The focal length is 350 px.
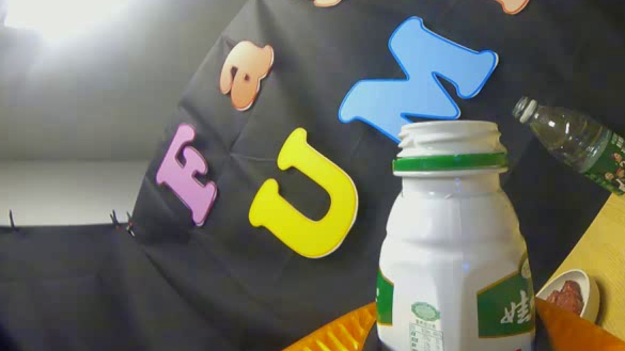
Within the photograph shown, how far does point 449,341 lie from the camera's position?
0.284 feet

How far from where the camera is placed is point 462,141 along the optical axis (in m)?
0.092

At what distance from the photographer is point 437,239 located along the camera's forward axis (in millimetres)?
92

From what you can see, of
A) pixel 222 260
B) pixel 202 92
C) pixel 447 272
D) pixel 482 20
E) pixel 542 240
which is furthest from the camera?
pixel 202 92

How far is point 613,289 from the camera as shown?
0.763ft

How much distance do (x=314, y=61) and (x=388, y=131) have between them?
353 millimetres

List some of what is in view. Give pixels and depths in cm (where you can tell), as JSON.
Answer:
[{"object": "clear water bottle", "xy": [597, 155]}, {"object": "small dish", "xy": [571, 293], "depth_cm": 27.2}]

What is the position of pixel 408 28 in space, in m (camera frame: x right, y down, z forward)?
(0.227, -0.455, 0.843)

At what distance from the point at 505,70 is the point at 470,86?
9.9cm

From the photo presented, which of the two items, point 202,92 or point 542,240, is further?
point 202,92

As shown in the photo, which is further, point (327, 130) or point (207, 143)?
point (207, 143)

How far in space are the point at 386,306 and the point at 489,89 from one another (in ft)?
2.534

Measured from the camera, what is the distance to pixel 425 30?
0.817 meters

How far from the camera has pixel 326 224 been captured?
2.912ft

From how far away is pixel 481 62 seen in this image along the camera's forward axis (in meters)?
0.731

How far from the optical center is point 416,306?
9.4cm

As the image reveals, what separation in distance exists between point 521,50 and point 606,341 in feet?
2.752

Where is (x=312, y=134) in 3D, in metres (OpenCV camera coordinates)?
(-0.003, -0.122, 0.947)
